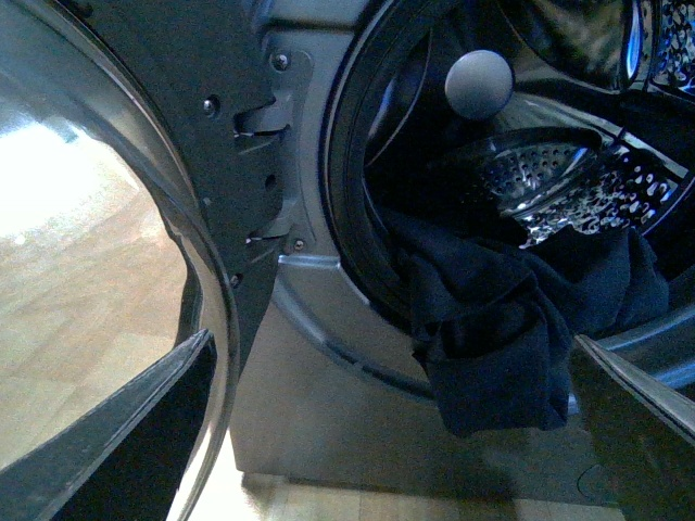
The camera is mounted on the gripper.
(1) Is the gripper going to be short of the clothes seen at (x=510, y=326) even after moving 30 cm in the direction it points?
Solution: no
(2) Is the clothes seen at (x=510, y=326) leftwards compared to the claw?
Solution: no
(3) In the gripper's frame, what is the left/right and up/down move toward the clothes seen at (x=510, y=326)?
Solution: right 12.9 cm; down 15.9 cm
